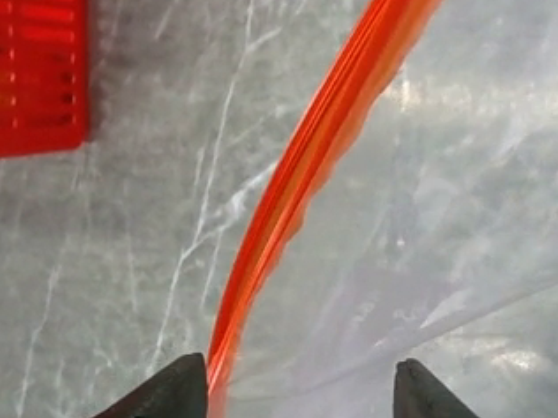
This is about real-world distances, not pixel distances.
distance between the spot at pixel [550, 25] and the spot at pixel [149, 129]	0.280 meters
depth at the spot at pixel [149, 129]	0.499 meters
est. distance the spot at pixel [165, 219] to the spot at pixel [258, 99]	0.118 meters
nearest pick (the spot at pixel [165, 219], the spot at pixel [325, 270])	the spot at pixel [325, 270]
